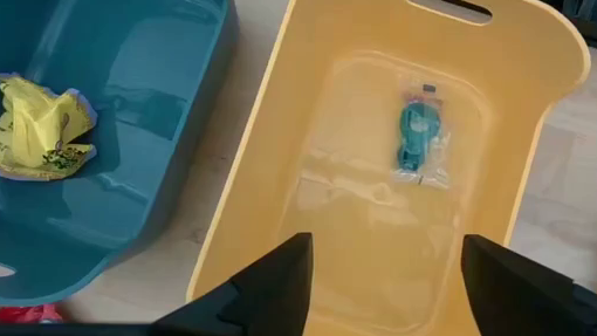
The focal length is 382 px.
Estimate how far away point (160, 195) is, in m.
0.195
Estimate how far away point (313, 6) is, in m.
0.188
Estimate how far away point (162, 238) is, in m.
0.237
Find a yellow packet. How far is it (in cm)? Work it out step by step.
Pixel: (31, 131)
Endpoints: (31, 181), (46, 88)
Size in the image = sqrt((46 - 31)**2 + (181 - 88)**2) = 94 px
True size ~ 5.6 cm
Distance from the camera = focal length * true size / size in the image = 382 * 5.6 / 94 = 22.8 cm
